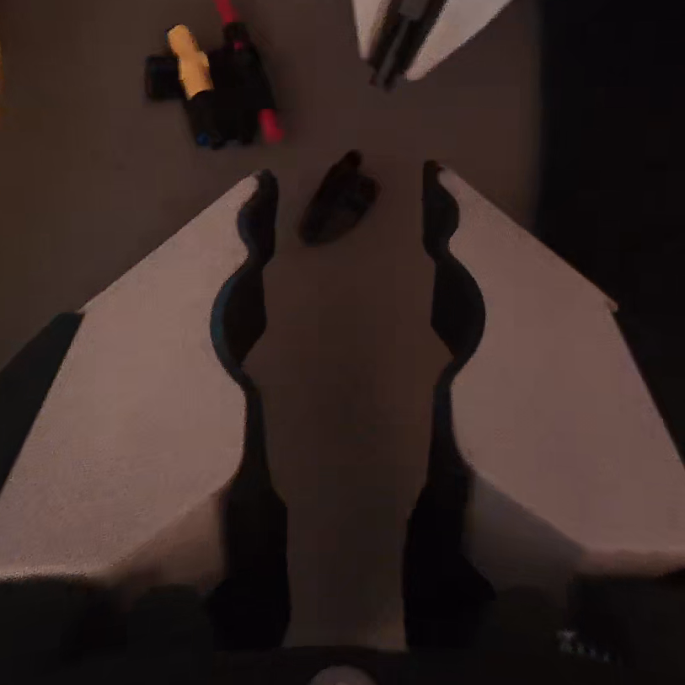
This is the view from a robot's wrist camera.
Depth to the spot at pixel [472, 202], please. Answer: The spot at pixel [472, 202] sits 11.6 cm from the camera.
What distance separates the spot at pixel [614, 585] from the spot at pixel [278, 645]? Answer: The direct distance between the spot at pixel [614, 585] and the spot at pixel [278, 645] works out to 10.7 cm.
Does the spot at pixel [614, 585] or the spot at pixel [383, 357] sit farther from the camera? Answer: Of the spot at pixel [614, 585] and the spot at pixel [383, 357], the more remote from the camera is the spot at pixel [383, 357].
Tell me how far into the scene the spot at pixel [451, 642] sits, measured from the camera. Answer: The distance between the lens and the spot at pixel [451, 642] is 16.3 cm.
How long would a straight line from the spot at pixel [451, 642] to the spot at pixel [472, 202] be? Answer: Measured in 3D, the distance from the spot at pixel [451, 642] to the spot at pixel [472, 202] is 10.1 cm.
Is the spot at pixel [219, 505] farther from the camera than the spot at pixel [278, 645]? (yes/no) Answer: No.
